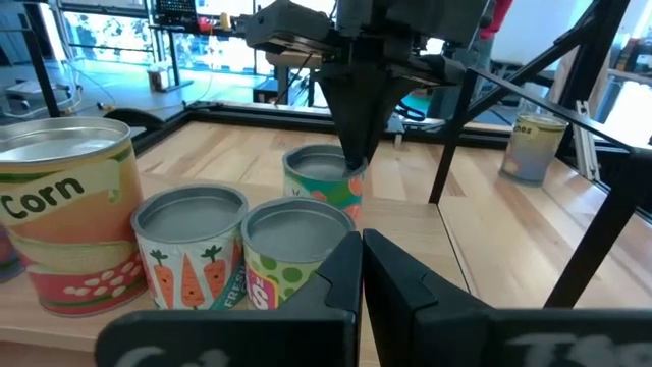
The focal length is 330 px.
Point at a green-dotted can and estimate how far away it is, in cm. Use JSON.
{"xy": [295, 245], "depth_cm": 19.0}
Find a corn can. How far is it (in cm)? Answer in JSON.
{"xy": [61, 213], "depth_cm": 16.3}
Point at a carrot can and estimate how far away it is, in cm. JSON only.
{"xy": [188, 254], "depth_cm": 17.7}
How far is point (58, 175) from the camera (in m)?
0.16
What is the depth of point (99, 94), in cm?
315.4
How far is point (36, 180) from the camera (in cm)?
15.3
